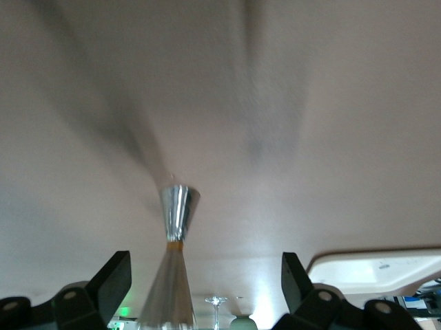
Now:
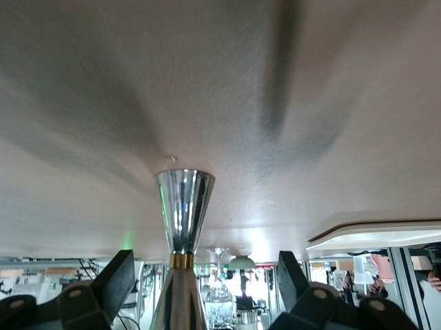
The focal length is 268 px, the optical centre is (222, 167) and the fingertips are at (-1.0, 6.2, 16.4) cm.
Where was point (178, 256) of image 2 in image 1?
[171, 245]
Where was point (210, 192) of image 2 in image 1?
[198, 204]
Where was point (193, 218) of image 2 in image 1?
[185, 219]
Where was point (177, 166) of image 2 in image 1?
[174, 182]
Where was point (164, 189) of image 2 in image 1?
[165, 200]
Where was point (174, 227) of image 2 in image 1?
[170, 224]
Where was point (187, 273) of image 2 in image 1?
[179, 254]
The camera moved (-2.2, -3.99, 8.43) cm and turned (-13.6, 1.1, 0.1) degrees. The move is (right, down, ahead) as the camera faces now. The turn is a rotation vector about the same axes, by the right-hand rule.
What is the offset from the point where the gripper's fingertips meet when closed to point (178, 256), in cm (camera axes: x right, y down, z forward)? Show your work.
Same point in image 1: (171, 245)
Lens distortion: small
With the camera's turn undone = (171, 245) rotated by (13.6, -1.1, -0.1) degrees = (168, 180)
Shift in y = 180 - 256 = -76 px
Pixels from centre = 180 - 167 = 13 px
Depth = (focal length × move down - pixels from centre × move ahead) / shift = (268 × (-3.99) - 13 × 8.43) / (-76) = (-1069.32 - 109.59) / (-76) = -1178.91 / (-76) = 15.5 cm
Right of the camera = (x - centre x) × depth / focal length = (178 - 222) × 15.5 / 268 = -2.5 cm
Down from the camera = (y - centre y) × depth / focal length = (256 - 167) × 15.5 / 268 = 5.1 cm
From the fingertips = (right, down, depth) - fingertips = (-2.5, 5.1, 15.5) - (-1.0, 6.2, 16.4) = (-1.5, -1.1, -0.9) cm
Would closing now pinch that exact spot? maybe
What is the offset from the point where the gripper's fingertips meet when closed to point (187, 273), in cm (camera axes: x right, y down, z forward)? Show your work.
Same point in image 1: (179, 254)
Lens distortion: small
With the camera's turn undone = (179, 254) rotated by (13.6, -1.1, -0.1) degrees = (176, 188)
Shift in y = 188 - 273 = -85 px
Pixels from centre = 188 - 167 = 21 px
Depth = (focal length × move down - pixels from centre × move ahead) / shift = (268 × (-3.99) - 21 × 8.43) / (-85) = (-1069.32 - 177.03) / (-85) = -1246.35 / (-85) = 14.7 cm
Right of the camera = (x - centre x) × depth / focal length = (187 - 222) × 14.7 / 268 = -1.9 cm
Down from the camera = (y - centre y) × depth / focal length = (273 - 167) × 14.7 / 268 = 5.8 cm
From the fingertips = (right, down, depth) - fingertips = (-1.9, 5.8, 14.7) - (-1.0, 6.2, 16.4) = (-0.9, -0.4, -1.7) cm
Would closing now pinch that exact spot? yes
